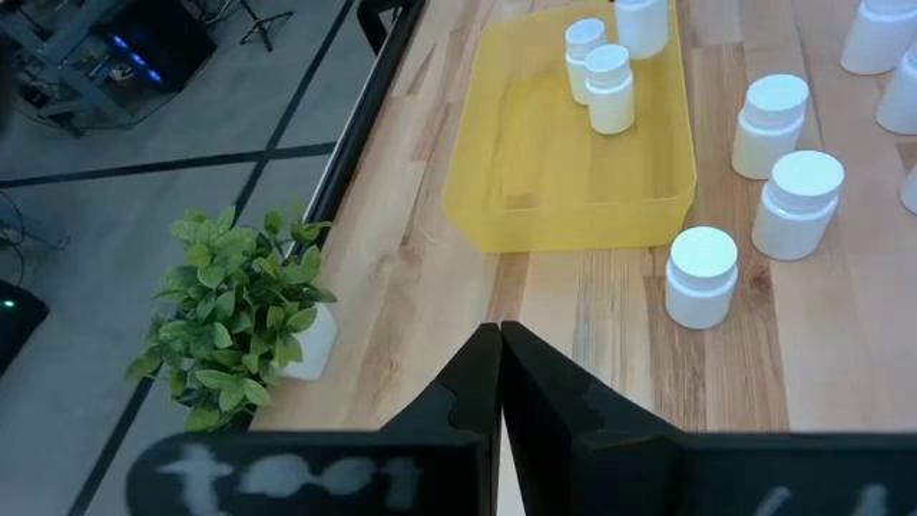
**wrist view, how much up or down to line the jaws with the bottle at <771, 115>? No need to be exact.**
up 4 cm

**Is the small plant at <244, 293> leftward or rightward of the gripper?**
left

**What's the remaining forward stroke to the yellow basket at <559, 187>? No need to be exact.**
33 cm

**Do we move right or left to line up with the bottle at <771, 115>?**
right

**What's the lateral misalignment of the yellow basket at <559, 187> relative to the jaws? No need to be exact.**
right 8 cm

**How much approach distance remains between the fingertips and the bottle at <771, 115>? No need to be exact.**
23 cm

